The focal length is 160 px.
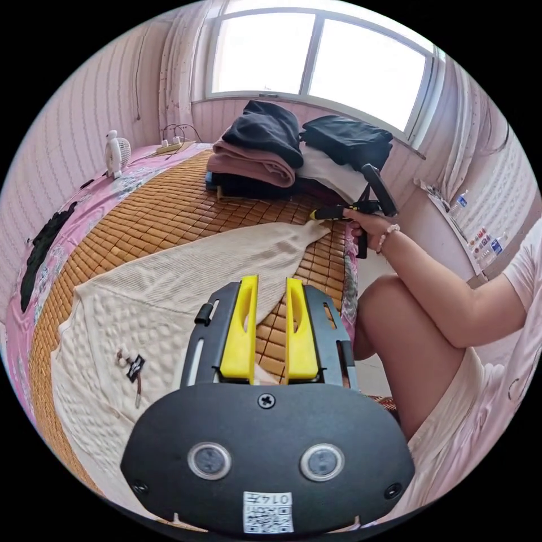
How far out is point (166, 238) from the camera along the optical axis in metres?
0.398

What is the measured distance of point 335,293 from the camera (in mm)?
360

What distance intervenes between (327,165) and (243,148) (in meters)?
0.265

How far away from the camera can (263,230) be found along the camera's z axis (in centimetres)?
43.7

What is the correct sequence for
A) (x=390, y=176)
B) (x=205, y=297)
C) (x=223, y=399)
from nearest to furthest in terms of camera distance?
(x=223, y=399)
(x=205, y=297)
(x=390, y=176)

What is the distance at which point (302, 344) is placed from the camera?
2.87 inches

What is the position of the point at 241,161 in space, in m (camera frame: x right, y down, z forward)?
(-0.090, -0.332, 0.385)

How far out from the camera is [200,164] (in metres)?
0.720

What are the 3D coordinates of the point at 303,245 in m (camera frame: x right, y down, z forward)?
(0.082, -0.084, 0.415)

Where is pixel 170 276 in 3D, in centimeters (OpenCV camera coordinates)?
(-24.2, 0.0, 33.4)

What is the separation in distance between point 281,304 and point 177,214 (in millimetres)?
450

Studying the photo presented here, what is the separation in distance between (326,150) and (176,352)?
676 millimetres

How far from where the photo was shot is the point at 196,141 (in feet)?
3.323

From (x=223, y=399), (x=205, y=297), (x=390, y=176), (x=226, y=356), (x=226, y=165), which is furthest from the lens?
(x=390, y=176)

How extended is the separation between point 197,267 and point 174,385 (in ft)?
0.845

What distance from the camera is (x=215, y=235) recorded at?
418 mm

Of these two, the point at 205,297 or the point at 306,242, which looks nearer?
the point at 205,297

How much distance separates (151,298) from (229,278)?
0.619 ft

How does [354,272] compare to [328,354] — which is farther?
[354,272]

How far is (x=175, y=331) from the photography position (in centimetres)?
26.2

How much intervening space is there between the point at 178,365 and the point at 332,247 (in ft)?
1.546

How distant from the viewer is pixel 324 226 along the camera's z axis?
1.616 ft

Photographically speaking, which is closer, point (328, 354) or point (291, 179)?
point (328, 354)
